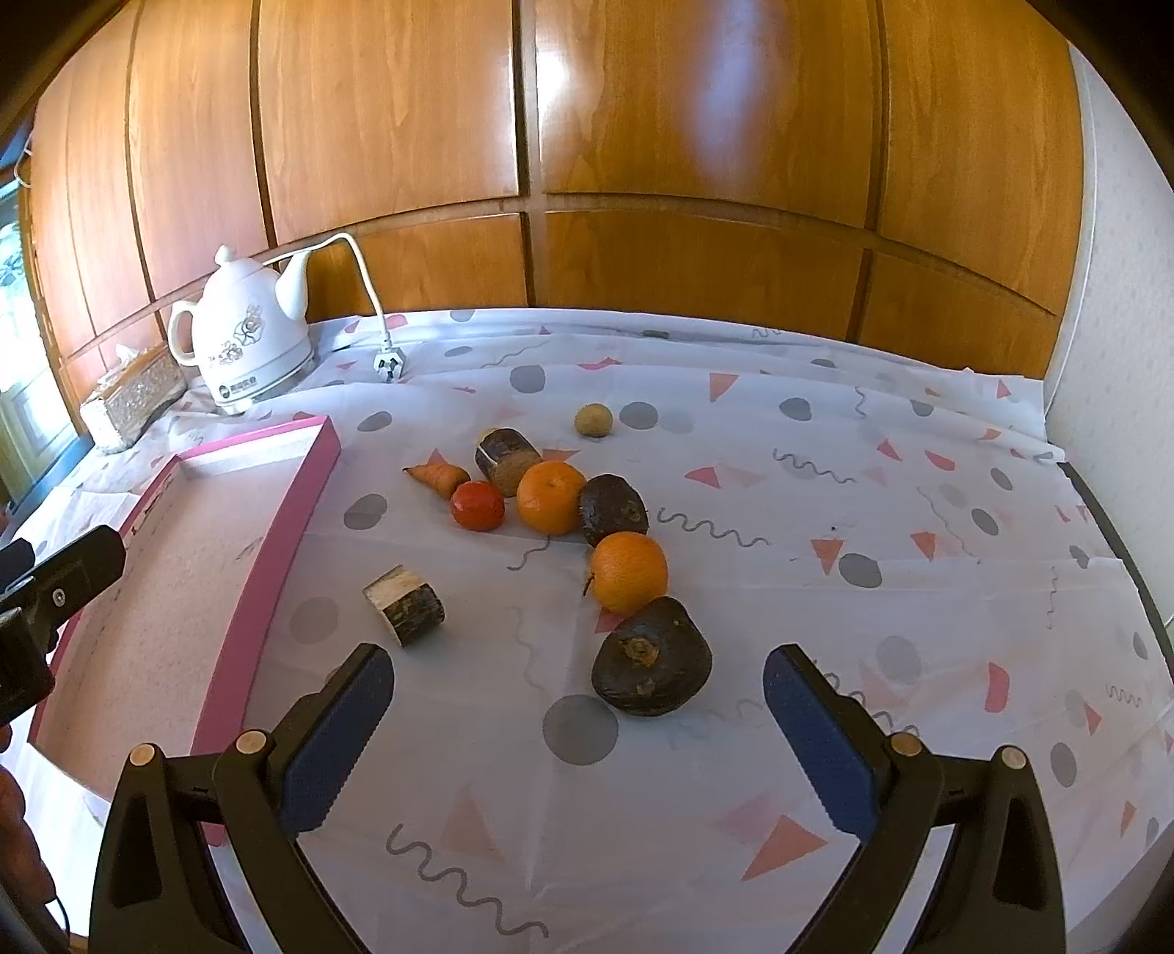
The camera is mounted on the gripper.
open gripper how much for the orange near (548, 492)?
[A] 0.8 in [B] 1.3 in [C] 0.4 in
B
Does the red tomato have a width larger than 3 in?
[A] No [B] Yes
A
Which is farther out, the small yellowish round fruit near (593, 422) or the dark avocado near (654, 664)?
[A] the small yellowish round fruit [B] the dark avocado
A
